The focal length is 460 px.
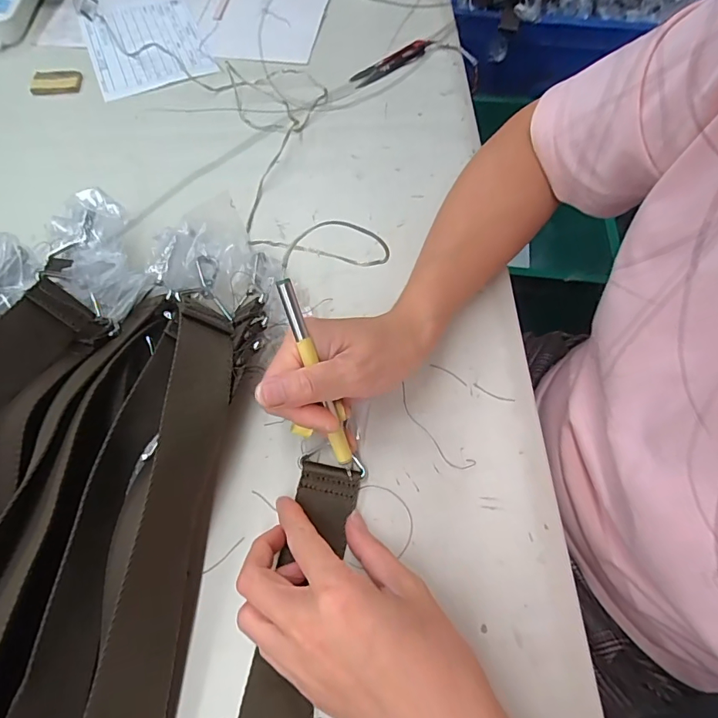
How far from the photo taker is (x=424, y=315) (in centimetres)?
32.2

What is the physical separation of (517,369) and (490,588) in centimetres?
15.6

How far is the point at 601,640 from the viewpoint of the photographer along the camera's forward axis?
0.37 m

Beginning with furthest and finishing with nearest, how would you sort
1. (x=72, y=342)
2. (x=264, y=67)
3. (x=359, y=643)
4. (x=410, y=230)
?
(x=264, y=67), (x=410, y=230), (x=72, y=342), (x=359, y=643)

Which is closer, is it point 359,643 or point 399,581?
point 359,643

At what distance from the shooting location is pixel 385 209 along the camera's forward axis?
0.45 m

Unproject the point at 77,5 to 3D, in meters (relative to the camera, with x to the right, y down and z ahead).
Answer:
(-0.392, -0.490, 0.637)

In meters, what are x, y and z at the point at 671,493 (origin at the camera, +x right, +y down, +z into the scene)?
(0.181, 0.079, 0.277)

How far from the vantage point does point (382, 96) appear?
1.789 ft

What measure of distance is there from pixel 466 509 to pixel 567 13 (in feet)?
4.31

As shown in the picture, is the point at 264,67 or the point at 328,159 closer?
the point at 328,159

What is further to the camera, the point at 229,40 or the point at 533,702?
the point at 229,40

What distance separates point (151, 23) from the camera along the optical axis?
630mm

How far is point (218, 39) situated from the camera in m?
0.61

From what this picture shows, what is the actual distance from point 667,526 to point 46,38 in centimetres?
84.0

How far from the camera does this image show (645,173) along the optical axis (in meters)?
0.32

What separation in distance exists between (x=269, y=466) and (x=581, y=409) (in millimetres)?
247

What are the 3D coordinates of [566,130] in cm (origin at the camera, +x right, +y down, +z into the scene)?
(15.1, -16.6, 35.3)

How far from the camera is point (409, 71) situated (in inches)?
22.71

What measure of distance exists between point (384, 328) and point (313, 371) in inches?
2.45

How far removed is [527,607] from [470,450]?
0.329 ft

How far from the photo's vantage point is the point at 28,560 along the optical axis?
24.1 cm

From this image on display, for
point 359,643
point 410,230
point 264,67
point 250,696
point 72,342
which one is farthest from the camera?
point 264,67
